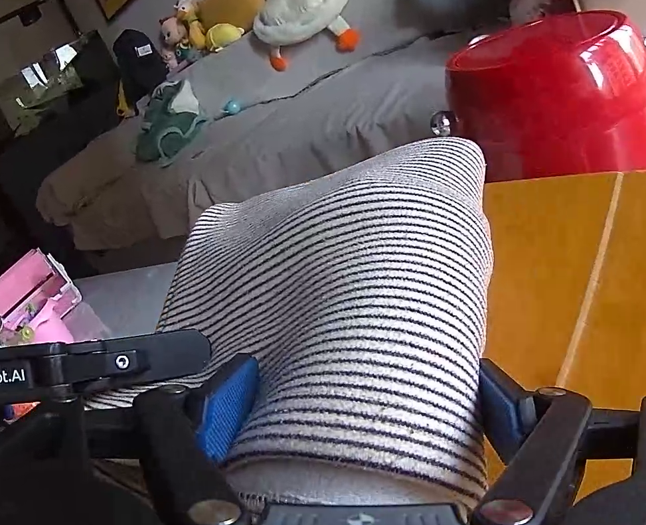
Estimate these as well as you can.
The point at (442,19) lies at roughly 48.2 inches from the camera.
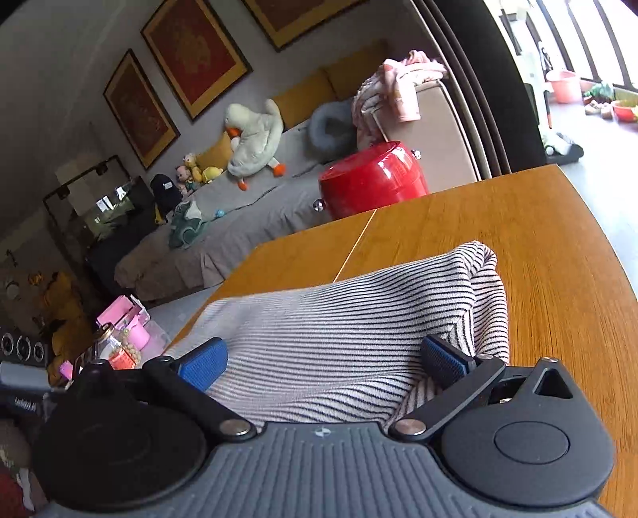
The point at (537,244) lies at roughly 7.7 inches from the camera.
